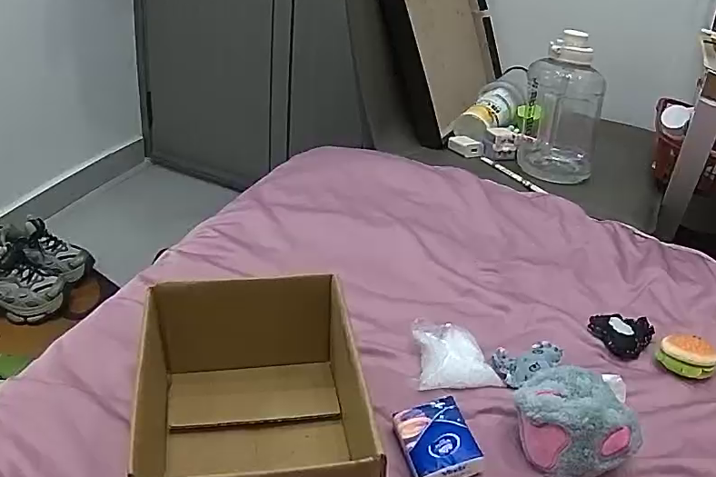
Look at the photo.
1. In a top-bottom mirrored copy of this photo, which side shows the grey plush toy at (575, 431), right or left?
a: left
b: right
b
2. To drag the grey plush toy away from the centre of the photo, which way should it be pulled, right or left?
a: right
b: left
a
